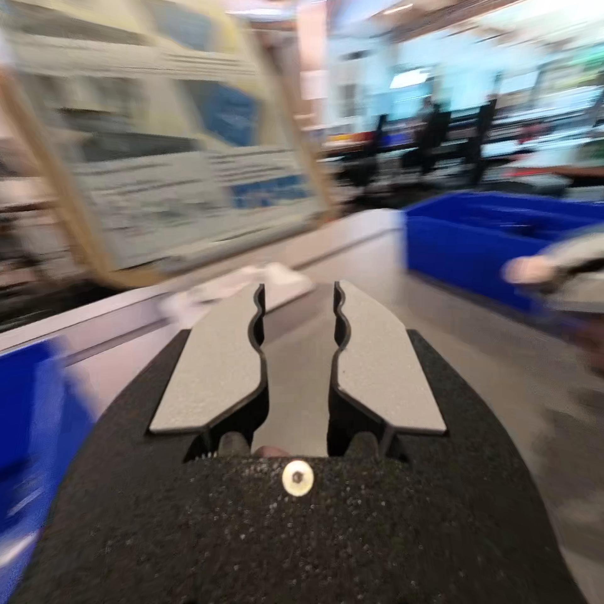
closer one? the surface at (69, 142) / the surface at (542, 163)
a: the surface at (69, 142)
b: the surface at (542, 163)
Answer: a: the surface at (69, 142)
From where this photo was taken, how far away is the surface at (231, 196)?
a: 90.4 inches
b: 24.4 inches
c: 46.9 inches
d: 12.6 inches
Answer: d: 12.6 inches
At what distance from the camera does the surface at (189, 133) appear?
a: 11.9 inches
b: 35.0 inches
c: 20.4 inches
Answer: a: 11.9 inches
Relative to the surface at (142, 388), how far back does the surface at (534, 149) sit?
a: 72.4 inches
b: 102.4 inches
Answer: a: 72.4 inches
